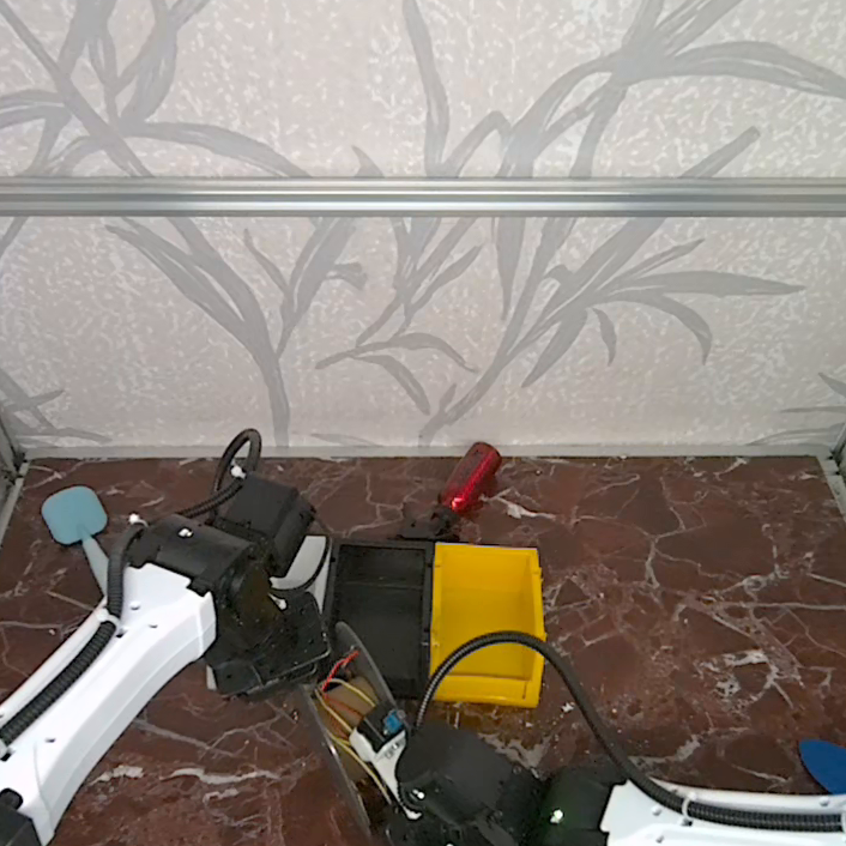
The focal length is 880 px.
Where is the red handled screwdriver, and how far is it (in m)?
(477, 471), 1.168 m
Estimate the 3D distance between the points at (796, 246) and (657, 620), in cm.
47.3
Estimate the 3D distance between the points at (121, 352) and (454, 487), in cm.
47.0
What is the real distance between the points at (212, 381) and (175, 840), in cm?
59.5
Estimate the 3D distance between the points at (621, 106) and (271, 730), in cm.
76.1
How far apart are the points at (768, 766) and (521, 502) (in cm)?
44.2
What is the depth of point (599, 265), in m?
1.066
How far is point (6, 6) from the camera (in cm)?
83.5
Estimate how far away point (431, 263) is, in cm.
105.6
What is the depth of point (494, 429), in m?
1.256
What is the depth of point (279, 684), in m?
0.746
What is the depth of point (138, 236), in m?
1.019
